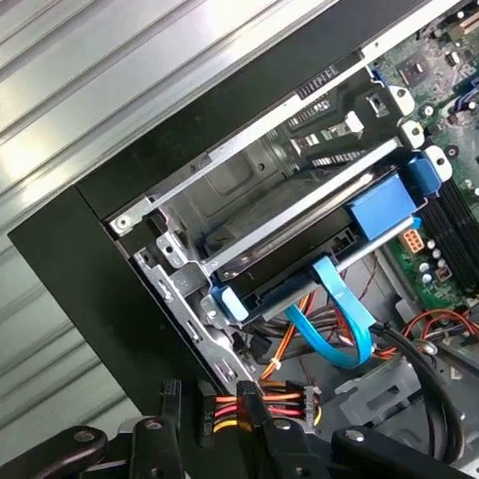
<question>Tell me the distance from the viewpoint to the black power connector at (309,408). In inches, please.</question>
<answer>7.0 in</answer>
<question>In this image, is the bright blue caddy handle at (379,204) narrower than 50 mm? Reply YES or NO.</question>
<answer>YES</answer>
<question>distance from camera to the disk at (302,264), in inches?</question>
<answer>7.5 in</answer>
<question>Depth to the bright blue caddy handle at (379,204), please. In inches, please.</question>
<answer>7.3 in</answer>
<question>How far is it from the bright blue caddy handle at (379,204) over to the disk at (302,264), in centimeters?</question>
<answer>4.4 cm</answer>
